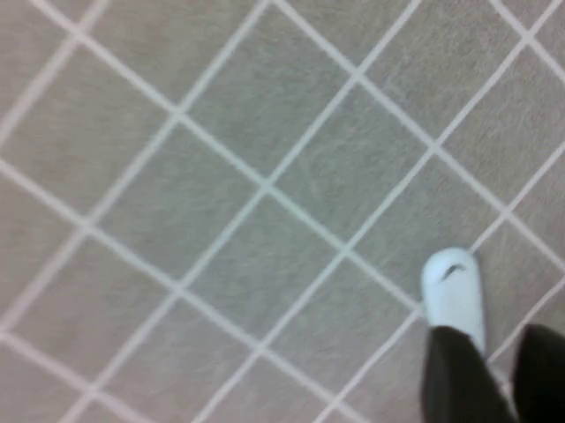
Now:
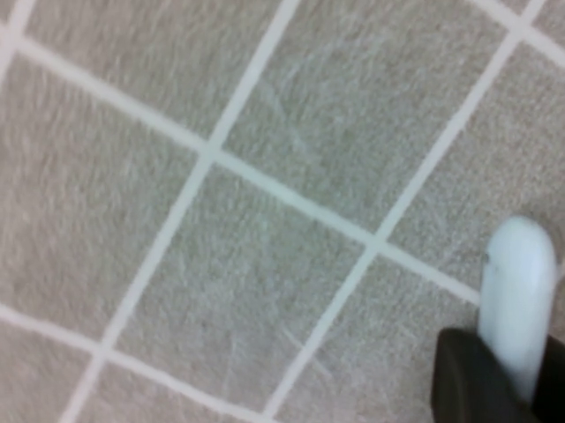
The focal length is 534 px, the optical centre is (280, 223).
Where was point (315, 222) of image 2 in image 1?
[315, 233]
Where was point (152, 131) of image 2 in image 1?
[238, 170]
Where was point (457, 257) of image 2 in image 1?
[388, 265]
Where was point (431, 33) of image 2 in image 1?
[390, 143]
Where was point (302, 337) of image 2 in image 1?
[296, 299]
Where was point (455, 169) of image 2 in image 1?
[393, 215]
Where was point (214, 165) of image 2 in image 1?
[266, 193]
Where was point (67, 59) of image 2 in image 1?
[203, 127]
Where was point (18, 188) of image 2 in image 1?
[160, 189]
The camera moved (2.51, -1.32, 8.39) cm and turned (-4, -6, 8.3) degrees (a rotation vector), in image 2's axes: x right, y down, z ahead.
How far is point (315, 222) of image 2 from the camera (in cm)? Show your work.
Match in image 1: (315, 233)
Lens distortion: small
Corrected for the turn = (315, 233) rotated by (4, 6, -8.3) degrees = (370, 186)
Disparity in x = 370 − 315 = 55 px
Pixels from centre = 370 − 280 = 90 px
Depth = (focal length × move right − pixels from centre × move ahead) / disparity = (534 × 2.51 − 90 × 8.39) / 55 = (1340.34 − 755.1) / 55 = 585.24 / 55 = 10.6 cm
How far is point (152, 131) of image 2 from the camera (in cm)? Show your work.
Match in image 1: (238, 170)
Lens distortion: small
Corrected for the turn = (238, 170) rotated by (4, 6, -8.3) degrees = (284, 135)
Disparity in x = 284 − 152 = 132 px
Pixels from centre = 284 − 280 = 4 px
Depth = (focal length × move right − pixels from centre × move ahead) / disparity = (534 × 2.51 − 4 × 8.39) / 132 = (1340.34 − 33.56) / 132 = 1306.78 / 132 = 9.9 cm
